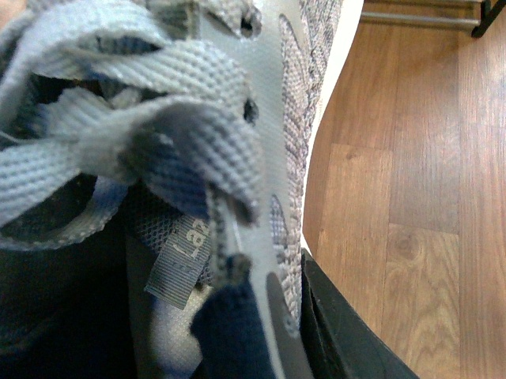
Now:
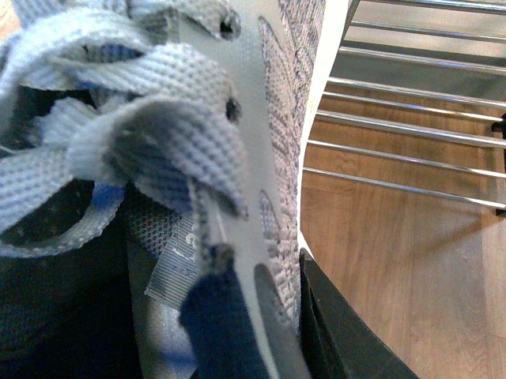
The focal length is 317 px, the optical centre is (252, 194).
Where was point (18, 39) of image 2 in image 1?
moved
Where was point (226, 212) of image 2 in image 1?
moved
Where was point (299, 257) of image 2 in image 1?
on the gripper
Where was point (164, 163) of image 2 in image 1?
moved
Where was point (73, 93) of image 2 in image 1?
moved
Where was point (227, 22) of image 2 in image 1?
moved
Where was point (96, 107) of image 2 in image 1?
moved
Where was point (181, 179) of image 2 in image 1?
moved
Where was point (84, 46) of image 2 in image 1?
moved
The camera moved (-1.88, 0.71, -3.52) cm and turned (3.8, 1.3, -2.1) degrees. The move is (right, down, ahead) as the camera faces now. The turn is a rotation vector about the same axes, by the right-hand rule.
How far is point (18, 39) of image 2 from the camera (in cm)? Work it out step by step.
Match in image 1: it moved, so can't triangulate
Depth ≈ 6.0 cm
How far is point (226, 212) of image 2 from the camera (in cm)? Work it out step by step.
Match in image 1: it moved, so can't triangulate
Depth ≈ 5.9 cm
